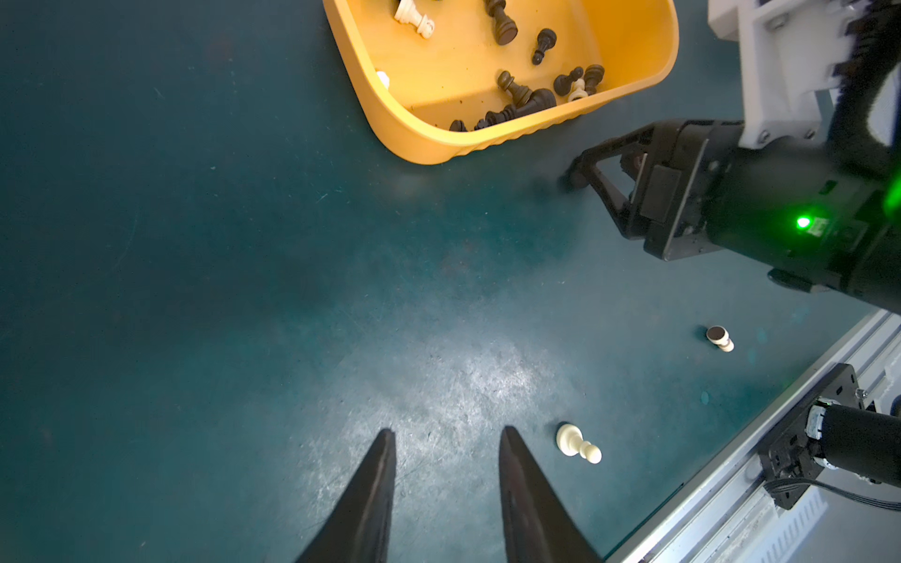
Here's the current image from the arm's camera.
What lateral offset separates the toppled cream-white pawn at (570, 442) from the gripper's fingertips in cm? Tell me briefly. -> 9.4 cm right or so.
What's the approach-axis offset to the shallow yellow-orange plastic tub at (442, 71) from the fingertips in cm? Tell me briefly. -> 20.6 cm from the fingertips.
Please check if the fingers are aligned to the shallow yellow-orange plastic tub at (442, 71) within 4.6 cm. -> No.
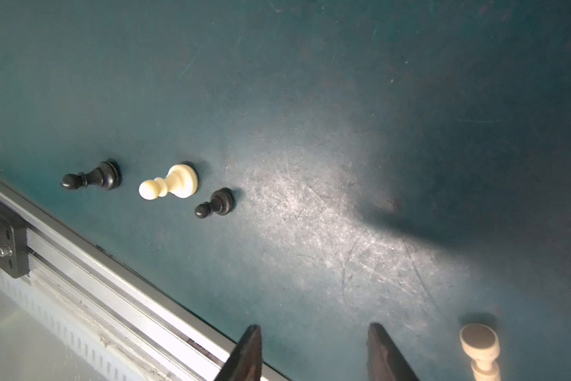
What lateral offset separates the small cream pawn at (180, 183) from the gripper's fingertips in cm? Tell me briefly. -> 8.4 cm left or so.
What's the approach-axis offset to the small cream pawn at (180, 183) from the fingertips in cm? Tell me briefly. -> 9.5 cm from the fingertips.
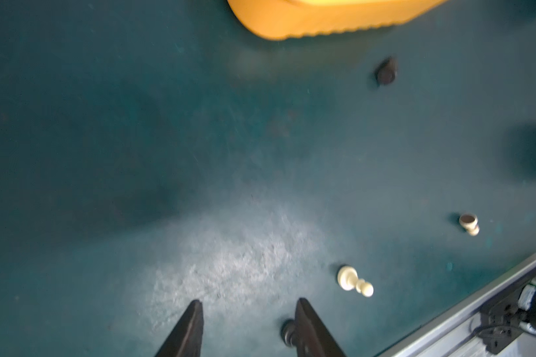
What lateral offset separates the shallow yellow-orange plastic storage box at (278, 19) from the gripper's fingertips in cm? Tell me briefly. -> 2.2 cm right or so.
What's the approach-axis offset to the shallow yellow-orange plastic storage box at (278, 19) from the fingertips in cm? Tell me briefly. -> 13.2 cm from the fingertips.
